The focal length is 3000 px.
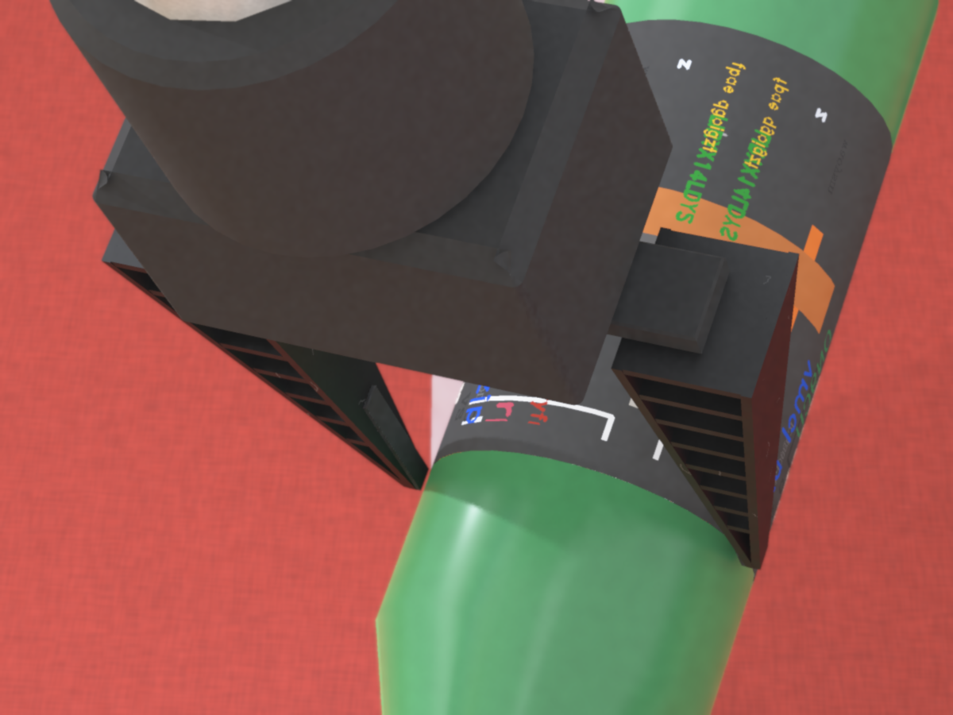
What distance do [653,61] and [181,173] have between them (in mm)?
220

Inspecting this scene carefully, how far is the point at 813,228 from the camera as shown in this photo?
667 mm

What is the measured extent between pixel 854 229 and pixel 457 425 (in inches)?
4.03

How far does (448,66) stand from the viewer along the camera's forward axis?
0.460 m

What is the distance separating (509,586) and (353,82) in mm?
202

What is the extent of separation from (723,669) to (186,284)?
0.178 m

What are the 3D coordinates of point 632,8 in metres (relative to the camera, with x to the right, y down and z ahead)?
(0.036, -0.080, 0.689)

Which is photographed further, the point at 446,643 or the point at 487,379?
the point at 446,643

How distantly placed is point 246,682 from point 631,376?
4.086ft

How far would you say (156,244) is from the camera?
1.705ft

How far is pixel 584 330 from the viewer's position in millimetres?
516

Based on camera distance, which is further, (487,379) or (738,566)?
(738,566)

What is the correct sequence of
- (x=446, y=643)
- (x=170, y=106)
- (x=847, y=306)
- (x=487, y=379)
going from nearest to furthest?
(x=170, y=106)
(x=487, y=379)
(x=446, y=643)
(x=847, y=306)

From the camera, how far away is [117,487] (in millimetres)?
1867

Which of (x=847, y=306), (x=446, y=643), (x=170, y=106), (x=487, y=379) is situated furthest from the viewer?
(x=847, y=306)

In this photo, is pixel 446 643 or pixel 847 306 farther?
pixel 847 306

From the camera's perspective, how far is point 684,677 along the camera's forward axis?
2.077 ft

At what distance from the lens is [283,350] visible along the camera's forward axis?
1.952 ft

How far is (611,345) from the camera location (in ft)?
2.115

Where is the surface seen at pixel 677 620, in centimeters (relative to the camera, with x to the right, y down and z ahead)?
(4.2, 5.5, 63.2)

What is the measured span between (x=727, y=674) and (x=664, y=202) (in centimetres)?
114.3

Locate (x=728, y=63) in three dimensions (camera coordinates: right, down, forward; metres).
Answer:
(0.056, -0.065, 0.669)

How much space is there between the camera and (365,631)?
70.49 inches
